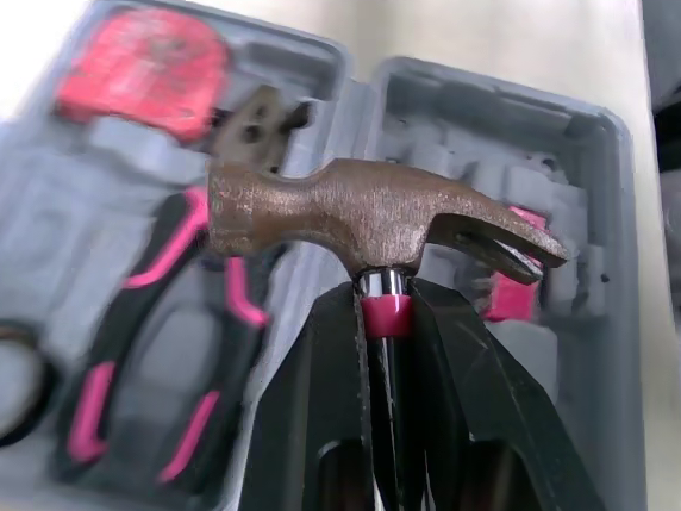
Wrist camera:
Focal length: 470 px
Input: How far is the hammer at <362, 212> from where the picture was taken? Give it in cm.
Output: 9.3 cm
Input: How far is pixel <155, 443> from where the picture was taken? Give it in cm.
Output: 14.9 cm
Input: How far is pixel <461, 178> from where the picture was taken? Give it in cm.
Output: 19.8 cm
